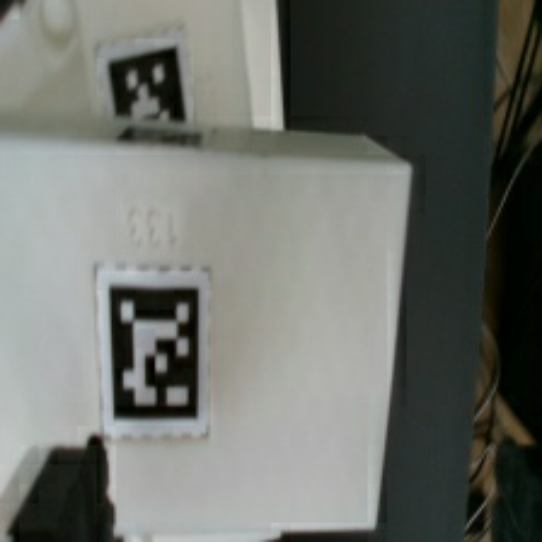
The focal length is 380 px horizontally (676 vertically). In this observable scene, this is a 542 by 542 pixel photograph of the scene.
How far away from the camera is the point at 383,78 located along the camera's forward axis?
0.255 metres

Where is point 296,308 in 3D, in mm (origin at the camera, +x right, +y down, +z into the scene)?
(5, 6, 97)

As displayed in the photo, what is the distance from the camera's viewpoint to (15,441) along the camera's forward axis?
0.093 m

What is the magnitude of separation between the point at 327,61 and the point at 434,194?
0.309 feet

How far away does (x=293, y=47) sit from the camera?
245 mm

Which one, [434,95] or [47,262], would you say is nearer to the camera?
[47,262]

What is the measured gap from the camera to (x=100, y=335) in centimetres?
9.2

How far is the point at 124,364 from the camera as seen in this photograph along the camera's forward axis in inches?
3.69

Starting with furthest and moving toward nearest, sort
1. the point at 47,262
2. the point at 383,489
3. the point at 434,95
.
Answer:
the point at 383,489 → the point at 434,95 → the point at 47,262

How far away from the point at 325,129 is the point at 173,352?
0.183 m

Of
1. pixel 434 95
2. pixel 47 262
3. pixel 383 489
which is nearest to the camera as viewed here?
pixel 47 262

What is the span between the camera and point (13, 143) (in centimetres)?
8.3

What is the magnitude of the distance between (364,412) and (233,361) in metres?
0.037

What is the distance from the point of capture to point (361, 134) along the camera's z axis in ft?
0.850

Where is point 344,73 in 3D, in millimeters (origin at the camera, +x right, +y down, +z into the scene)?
(46, -71, 252)

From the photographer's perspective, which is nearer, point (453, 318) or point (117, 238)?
point (117, 238)

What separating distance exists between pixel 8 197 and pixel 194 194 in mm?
40

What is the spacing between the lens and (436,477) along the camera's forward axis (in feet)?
1.025

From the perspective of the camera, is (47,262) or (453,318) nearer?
(47,262)

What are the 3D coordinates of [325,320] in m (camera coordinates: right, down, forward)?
(0.013, 0.008, 0.099)

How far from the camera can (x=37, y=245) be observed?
0.087 m

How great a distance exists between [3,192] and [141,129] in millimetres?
32
